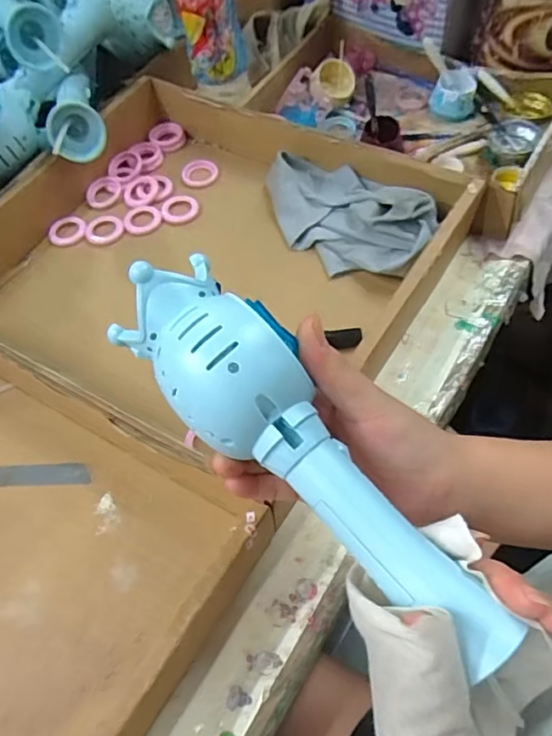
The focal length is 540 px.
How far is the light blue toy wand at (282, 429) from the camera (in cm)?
24.8
